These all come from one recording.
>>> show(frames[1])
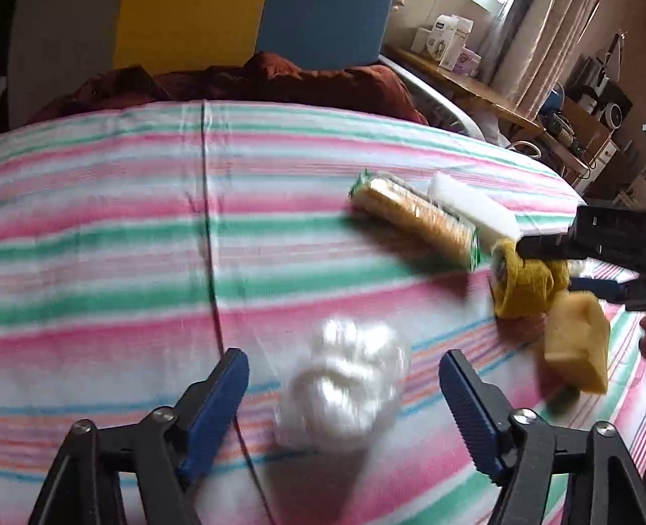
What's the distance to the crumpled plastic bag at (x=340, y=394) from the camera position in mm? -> 96 millimetres.
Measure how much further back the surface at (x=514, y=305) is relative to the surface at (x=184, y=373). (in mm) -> 67 millimetres.
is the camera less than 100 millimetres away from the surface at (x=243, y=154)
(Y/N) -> N
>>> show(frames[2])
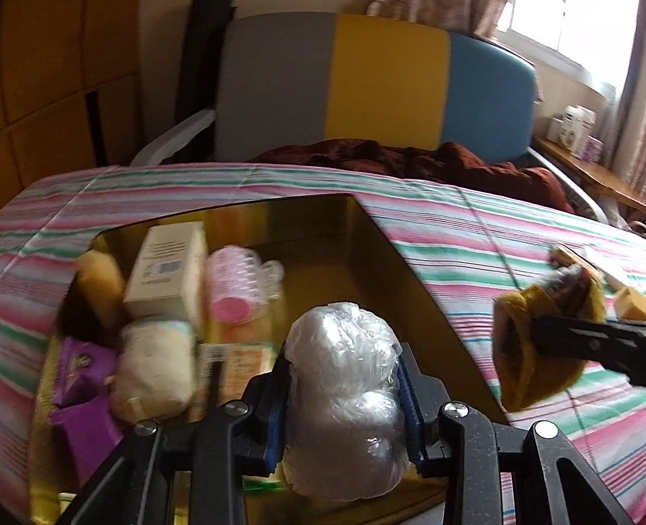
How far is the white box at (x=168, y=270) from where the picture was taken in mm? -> I'd estimate 214 millimetres.
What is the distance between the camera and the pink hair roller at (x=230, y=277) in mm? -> The pink hair roller at (x=230, y=277) sits about 239 millimetres away.
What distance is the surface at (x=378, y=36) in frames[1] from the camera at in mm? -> Close to 729 millimetres.
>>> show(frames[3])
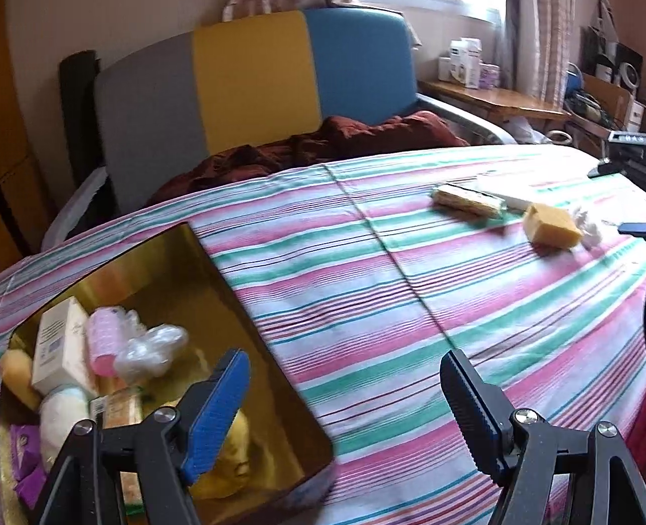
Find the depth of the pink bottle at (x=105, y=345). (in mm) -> Maybe 217 millimetres.
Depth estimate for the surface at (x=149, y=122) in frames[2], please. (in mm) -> The surface at (x=149, y=122) in frames[2] sits about 1179 millimetres away.
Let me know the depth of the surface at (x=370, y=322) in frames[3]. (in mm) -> Its depth is about 250 millimetres.
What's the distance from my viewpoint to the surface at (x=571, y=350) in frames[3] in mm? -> The depth is 196 millimetres.
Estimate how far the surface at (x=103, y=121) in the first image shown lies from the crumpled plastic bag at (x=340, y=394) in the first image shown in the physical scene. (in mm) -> Roughly 325 millimetres in a straight line.
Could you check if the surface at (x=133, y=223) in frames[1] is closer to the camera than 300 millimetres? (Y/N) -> Y
